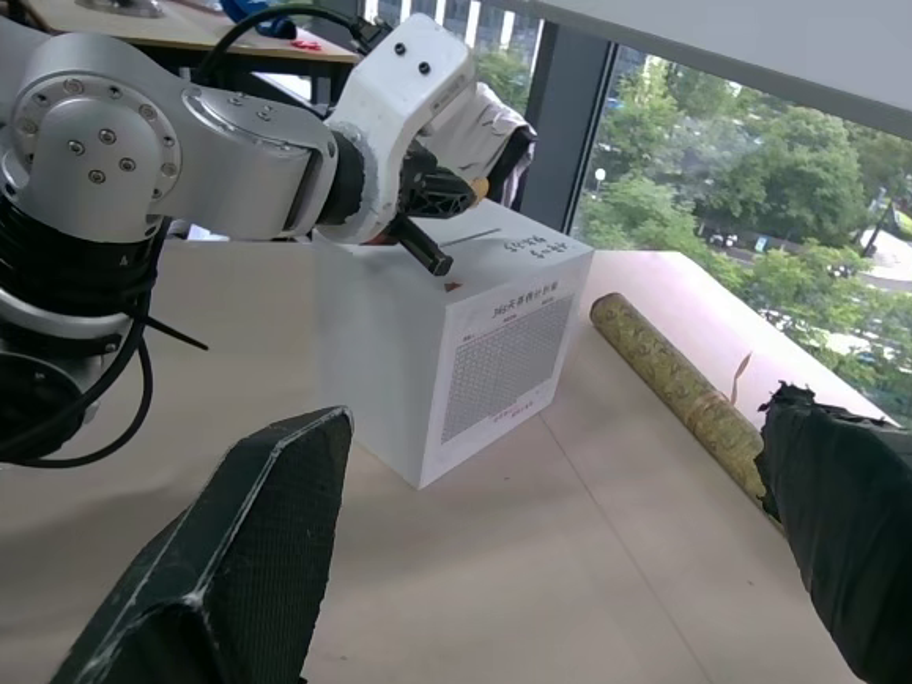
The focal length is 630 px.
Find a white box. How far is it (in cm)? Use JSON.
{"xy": [435, 369], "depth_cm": 36.2}
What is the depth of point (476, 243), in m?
0.42
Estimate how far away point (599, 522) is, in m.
0.43
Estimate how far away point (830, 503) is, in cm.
8.1
